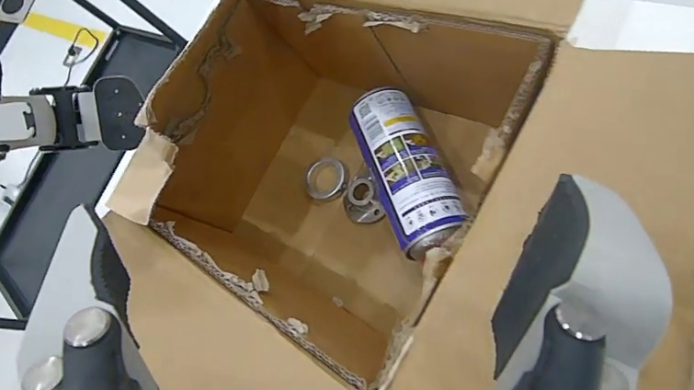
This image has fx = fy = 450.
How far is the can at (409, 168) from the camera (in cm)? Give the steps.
Real span ≈ 6.1 cm
Endpoints: (376, 184), (439, 155)
Span in pixels = √((439 − 376)² + (184 − 155)²) = 69 px
Depth = focal length × real span ÷ span in pixels = 450 × 6.1 ÷ 69 = 39.8 cm
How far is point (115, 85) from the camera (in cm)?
35.0
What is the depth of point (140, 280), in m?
0.350
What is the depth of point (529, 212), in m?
0.233
